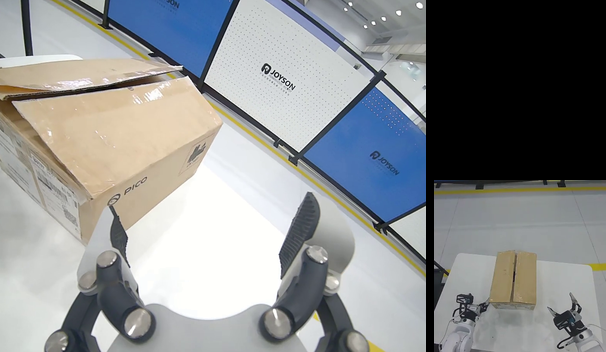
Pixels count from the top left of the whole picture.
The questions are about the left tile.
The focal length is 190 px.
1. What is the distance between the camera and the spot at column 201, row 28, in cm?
199.3 cm
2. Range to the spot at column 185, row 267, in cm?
33.5 cm
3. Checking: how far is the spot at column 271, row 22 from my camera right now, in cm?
182.0 cm
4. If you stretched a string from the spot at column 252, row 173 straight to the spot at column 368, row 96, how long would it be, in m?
1.406 m
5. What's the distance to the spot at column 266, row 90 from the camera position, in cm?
214.5 cm
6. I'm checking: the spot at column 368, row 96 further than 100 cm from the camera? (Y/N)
Y
